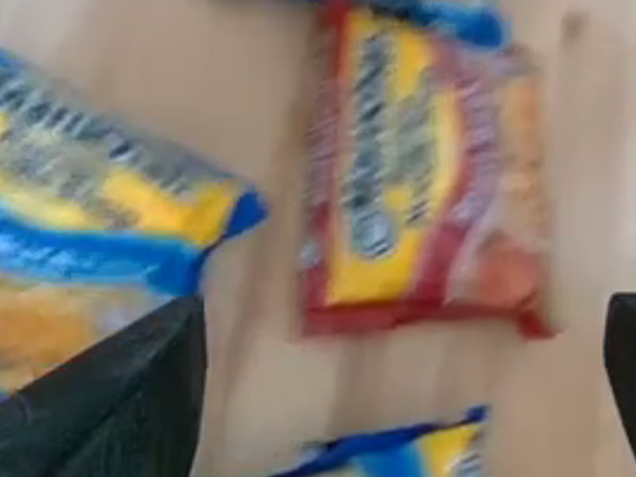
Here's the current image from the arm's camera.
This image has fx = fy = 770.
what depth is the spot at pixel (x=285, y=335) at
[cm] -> 31.0 cm
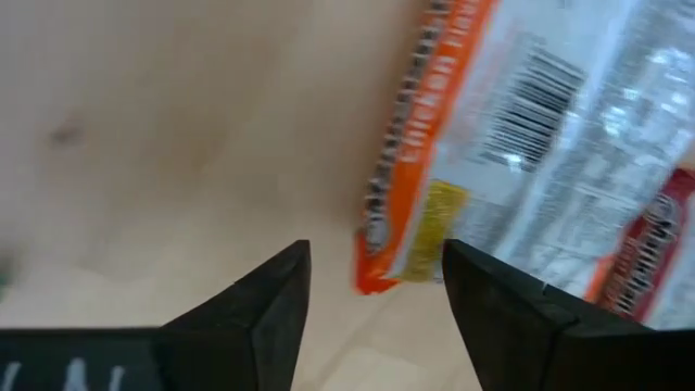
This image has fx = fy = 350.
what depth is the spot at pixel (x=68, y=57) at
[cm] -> 8.0 cm
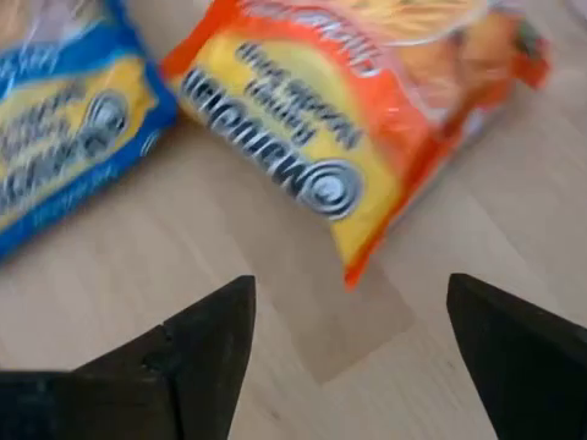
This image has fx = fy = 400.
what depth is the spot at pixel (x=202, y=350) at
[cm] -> 6.9 cm
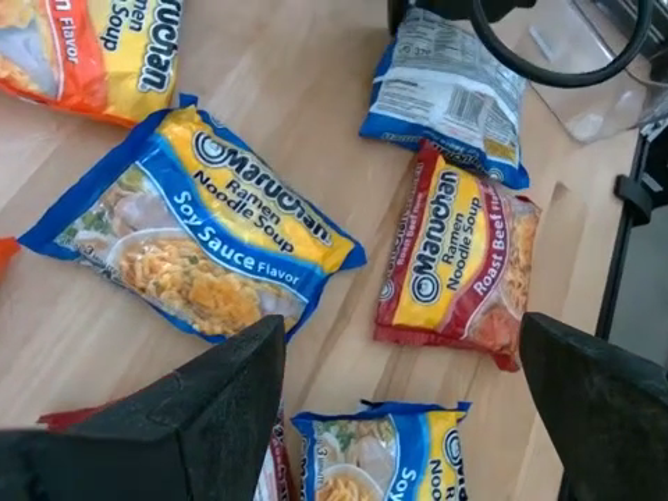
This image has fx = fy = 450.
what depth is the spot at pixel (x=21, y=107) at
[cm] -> 25.1 cm
